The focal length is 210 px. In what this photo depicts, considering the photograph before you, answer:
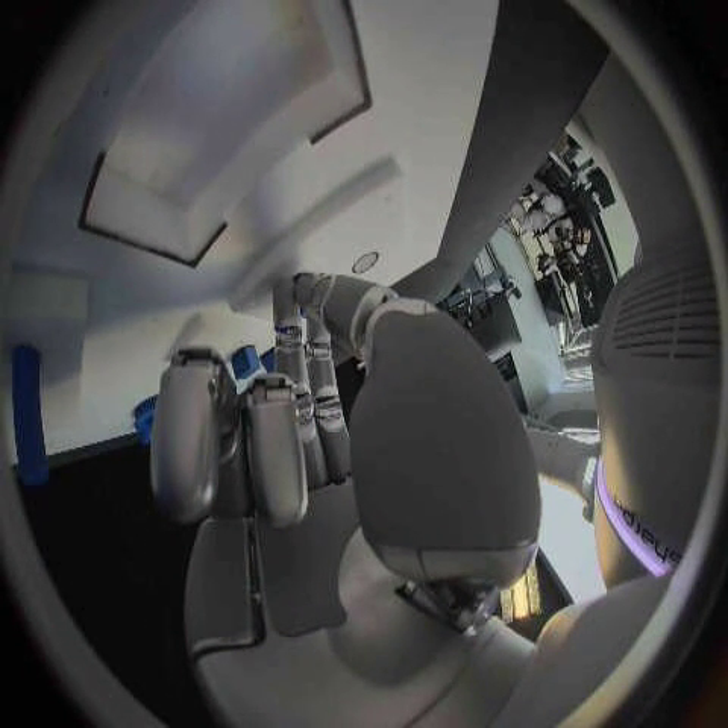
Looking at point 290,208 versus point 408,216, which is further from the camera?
point 408,216

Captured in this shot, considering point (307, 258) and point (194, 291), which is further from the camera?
point (307, 258)

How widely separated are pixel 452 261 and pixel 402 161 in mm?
245

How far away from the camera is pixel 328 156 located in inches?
2.45

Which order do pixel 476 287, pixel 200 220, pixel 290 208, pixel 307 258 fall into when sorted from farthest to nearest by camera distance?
1. pixel 476 287
2. pixel 307 258
3. pixel 290 208
4. pixel 200 220

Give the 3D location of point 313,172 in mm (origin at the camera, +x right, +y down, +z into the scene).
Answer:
(-18, -60, 65)

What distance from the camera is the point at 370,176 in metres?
0.080

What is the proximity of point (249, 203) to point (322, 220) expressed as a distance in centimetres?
3.6

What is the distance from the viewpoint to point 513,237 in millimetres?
2074

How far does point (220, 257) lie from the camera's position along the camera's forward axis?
75 mm

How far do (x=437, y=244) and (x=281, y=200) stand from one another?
179 millimetres

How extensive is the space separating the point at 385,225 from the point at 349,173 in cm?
5.1

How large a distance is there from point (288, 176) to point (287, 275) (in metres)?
0.055

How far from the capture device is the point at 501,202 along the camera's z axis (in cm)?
16.9

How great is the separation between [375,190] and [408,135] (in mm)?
28

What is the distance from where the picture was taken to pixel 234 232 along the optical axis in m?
0.068

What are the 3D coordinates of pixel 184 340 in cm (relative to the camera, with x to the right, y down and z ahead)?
(-11.3, -1.1, 10.2)

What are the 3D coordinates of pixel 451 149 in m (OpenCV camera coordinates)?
(0.050, -0.094, 0.082)

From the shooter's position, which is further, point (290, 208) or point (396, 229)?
point (396, 229)

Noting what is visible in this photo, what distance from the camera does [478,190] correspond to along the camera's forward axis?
0.132 metres

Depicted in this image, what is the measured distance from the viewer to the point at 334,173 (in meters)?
0.071

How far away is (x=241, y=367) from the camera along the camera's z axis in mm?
151

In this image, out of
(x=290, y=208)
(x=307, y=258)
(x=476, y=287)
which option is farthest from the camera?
(x=476, y=287)
